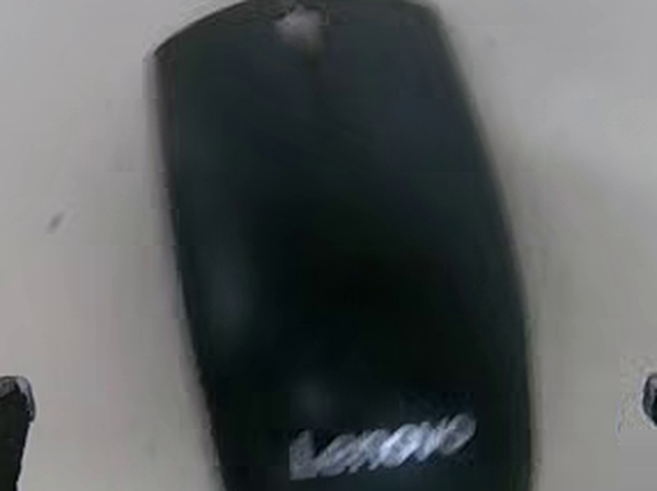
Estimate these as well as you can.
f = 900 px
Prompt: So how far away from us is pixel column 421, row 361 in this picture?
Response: 13.9 centimeters

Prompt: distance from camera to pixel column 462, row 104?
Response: 16.9 centimeters

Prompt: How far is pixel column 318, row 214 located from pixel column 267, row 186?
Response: 1.0 centimeters

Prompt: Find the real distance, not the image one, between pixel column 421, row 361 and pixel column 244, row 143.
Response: 4.7 centimeters

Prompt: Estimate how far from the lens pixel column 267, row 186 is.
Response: 15.0 centimeters

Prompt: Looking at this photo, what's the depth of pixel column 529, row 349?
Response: 15.5 centimeters

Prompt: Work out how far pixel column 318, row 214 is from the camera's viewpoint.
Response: 14.7 centimeters

